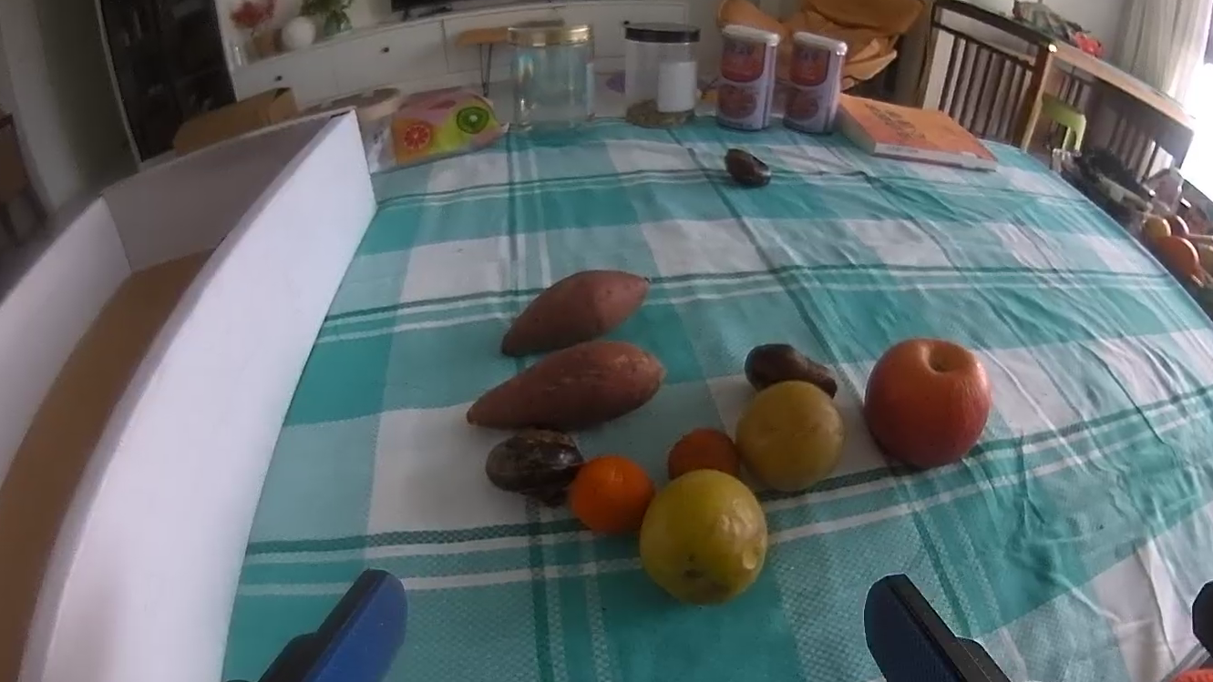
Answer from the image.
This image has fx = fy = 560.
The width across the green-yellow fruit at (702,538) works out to 1.9 in.
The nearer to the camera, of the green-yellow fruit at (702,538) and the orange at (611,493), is the green-yellow fruit.
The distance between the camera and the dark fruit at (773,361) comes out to 10.6 in.
